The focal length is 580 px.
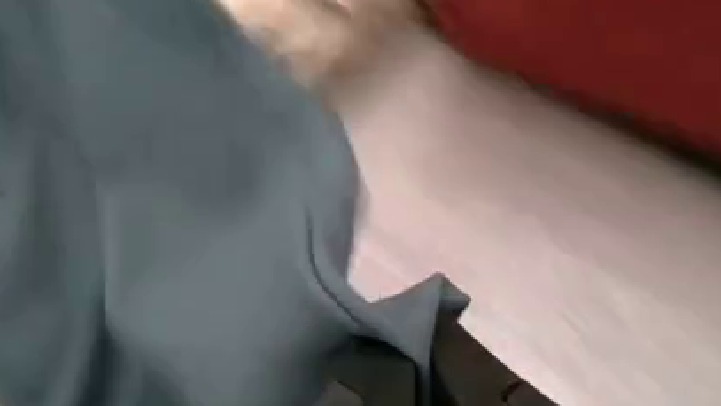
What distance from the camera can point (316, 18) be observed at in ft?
2.15

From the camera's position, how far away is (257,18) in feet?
2.19

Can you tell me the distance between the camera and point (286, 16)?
66.7cm

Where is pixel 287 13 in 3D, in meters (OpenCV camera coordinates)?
(-0.084, -0.216, 0.668)

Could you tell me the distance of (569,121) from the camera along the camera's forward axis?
62.1 cm

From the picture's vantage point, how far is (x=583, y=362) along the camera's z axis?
0.48 metres

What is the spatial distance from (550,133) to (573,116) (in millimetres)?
34

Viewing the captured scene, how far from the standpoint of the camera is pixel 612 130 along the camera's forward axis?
1.980 ft

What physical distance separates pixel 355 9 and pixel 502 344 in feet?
1.32

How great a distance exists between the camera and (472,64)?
69.5cm

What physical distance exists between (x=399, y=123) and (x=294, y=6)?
18.0 cm

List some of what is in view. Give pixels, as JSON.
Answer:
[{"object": "cloth", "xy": [140, 215]}]

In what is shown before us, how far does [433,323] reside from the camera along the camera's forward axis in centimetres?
9.2

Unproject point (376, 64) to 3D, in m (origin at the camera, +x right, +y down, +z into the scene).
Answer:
(0.020, -0.172, 0.727)
